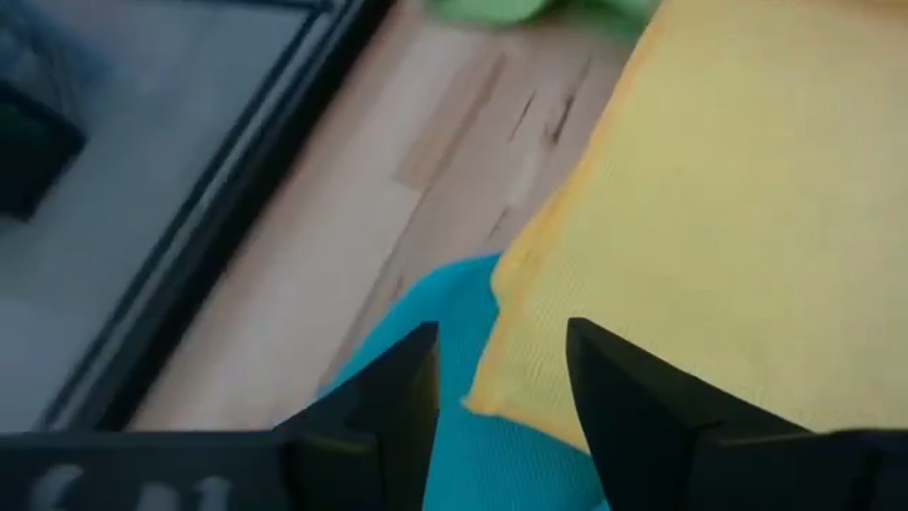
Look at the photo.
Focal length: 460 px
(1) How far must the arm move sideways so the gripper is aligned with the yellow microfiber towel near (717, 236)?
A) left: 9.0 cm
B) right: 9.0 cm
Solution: B)
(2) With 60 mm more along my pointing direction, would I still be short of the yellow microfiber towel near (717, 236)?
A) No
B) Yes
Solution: B)
